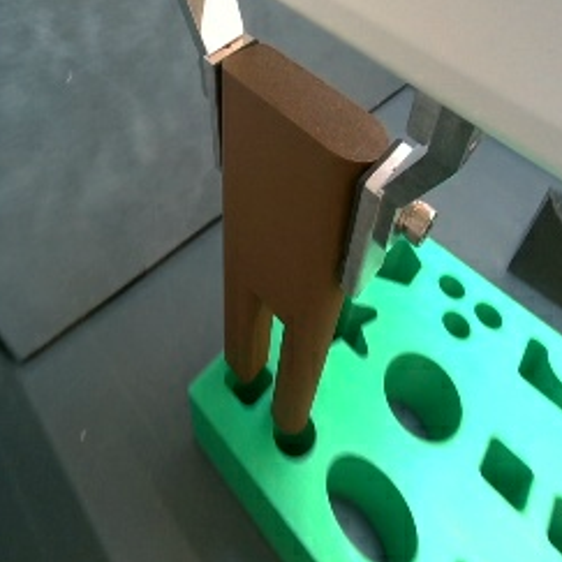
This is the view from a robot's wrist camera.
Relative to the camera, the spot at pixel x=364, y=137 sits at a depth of 11.3 cm.
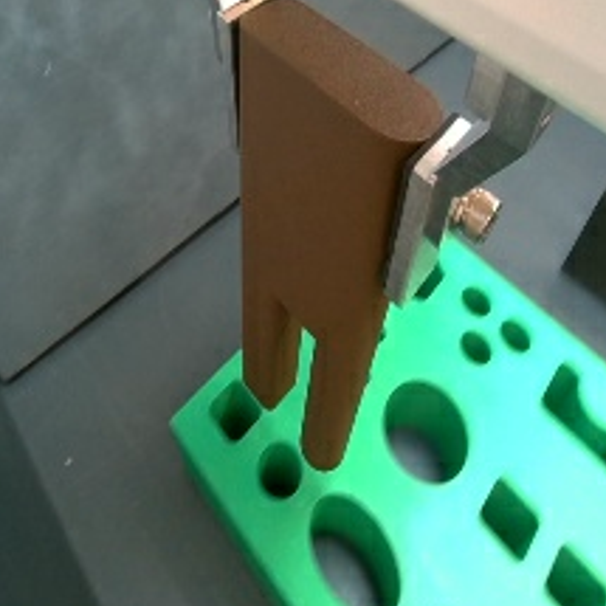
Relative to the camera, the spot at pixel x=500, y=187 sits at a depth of 46.9 cm.
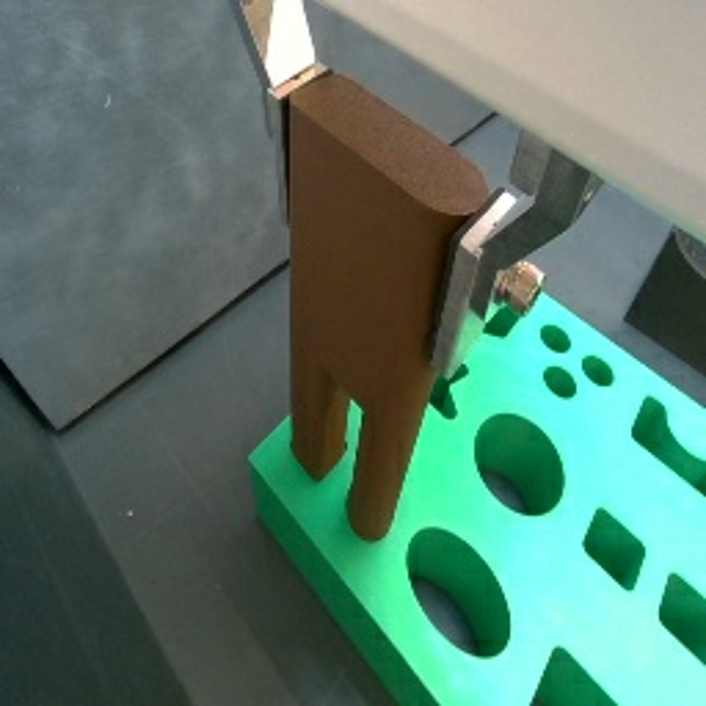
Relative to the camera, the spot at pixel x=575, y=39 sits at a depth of 6.3 cm.
